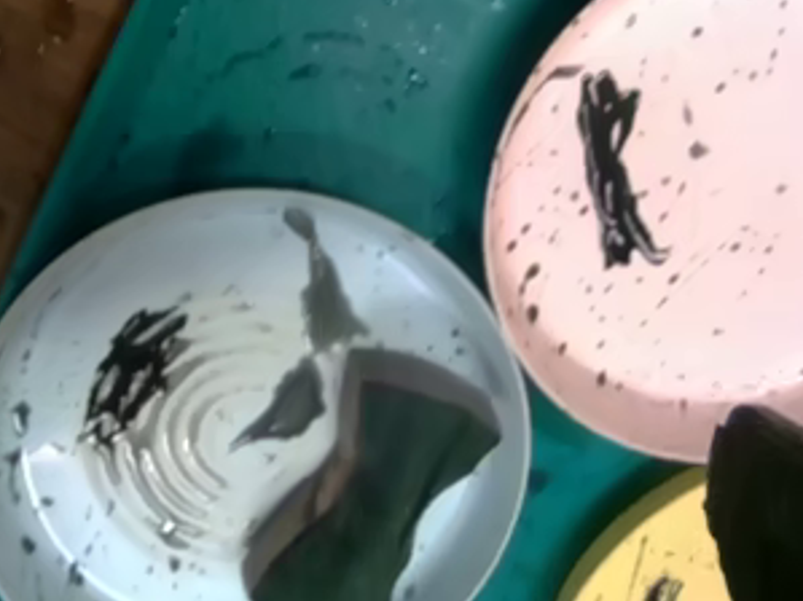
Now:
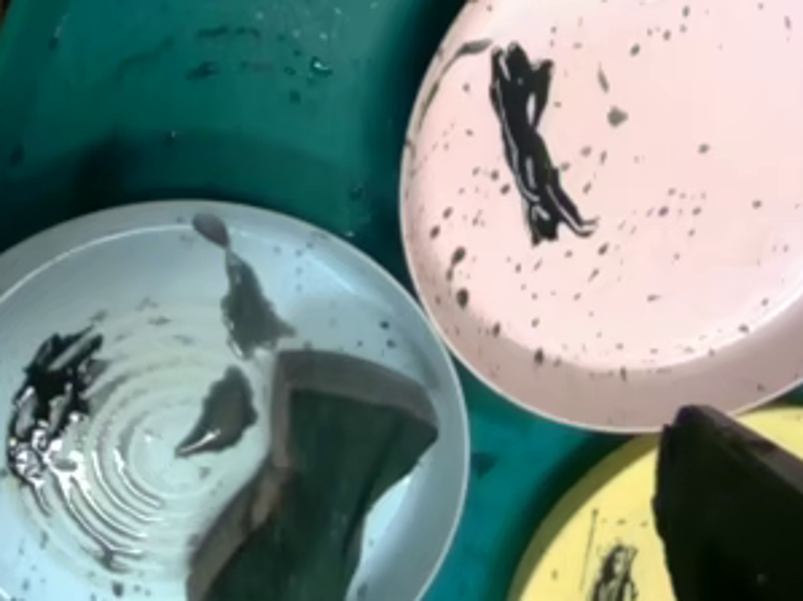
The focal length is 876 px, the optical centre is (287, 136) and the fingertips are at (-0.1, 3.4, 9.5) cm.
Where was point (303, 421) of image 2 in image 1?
[373, 414]
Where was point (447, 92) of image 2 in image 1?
[536, 112]
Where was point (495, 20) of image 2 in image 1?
[589, 47]
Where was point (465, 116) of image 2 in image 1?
[552, 137]
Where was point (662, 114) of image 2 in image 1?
[742, 151]
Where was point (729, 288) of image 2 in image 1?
[794, 329]
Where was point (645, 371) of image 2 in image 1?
[705, 404]
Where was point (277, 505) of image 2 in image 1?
[342, 495]
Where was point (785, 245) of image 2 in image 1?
out of view
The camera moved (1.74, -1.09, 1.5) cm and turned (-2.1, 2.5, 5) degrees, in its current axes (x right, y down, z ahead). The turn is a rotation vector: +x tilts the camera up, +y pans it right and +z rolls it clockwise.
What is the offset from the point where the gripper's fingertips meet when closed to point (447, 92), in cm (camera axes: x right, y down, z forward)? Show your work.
In image 1: (536, 112)
Lens distortion: small
Corrected for the turn = (536, 112) rotated by (2.1, -2.5, -5) degrees = (491, 61)
Parallax in x = 491 - 447 = 44 px
Pixels from centre = 491 - 287 = 204 px
Depth = (focal length · move right - pixels from centre · move ahead) / parallax = (876 · 1.74 - 204 · 1.5) / 44 = (1524.24 - 306) / 44 = 1218.24 / 44 = 27.7 cm
Right of the camera = (x - centre x) · depth / focal length = (447 - 287) · 27.7 / 876 = 5.1 cm
Down from the camera = (y - centre y) · depth / focal length = (92 - 136) · 27.7 / 876 = -1.4 cm
Offset = (right, down, depth) - fingertips = (5.1, -1.4, 27.7) - (-0.1, 3.4, 9.5) = (5.2, -4.8, 18.2) cm
Between the fingers? no
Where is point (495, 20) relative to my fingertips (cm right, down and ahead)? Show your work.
In image 1: (589, 47)
Lens distortion: small
Corrected for the turn = (589, 47) rotated by (2.1, -2.5, -5) degrees = (538, -8)
Parallax in x = 538 - 495 = 43 px
Pixels from centre = 538 - 287 = 251 px
Depth = (focal length · move right - pixels from centre · move ahead) / parallax = (876 · 1.74 - 251 · 1.5) / 43 = (1524.24 - 376.5) / 43 = 1147.74 / 43 = 26.7 cm
Right of the camera = (x - centre x) · depth / focal length = (495 - 287) · 26.7 / 876 = 6.3 cm
Down from the camera = (y - centre y) · depth / focal length = (20 - 136) · 26.7 / 876 = -3.5 cm
Offset = (right, down, depth) - fingertips = (6.3, -3.5, 26.7) - (-0.1, 3.4, 9.5) = (6.4, -6.9, 17.2) cm
Between the fingers? no
